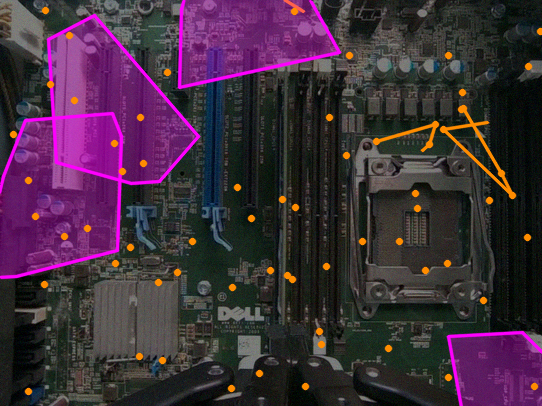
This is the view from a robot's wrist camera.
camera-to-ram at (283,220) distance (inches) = 7.5
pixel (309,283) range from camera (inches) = 7.5
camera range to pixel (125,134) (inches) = 7.7
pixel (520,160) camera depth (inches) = 7.6
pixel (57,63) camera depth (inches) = 7.2
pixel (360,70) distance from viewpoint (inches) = 7.7
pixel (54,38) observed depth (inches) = 7.8
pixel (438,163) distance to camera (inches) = 7.5
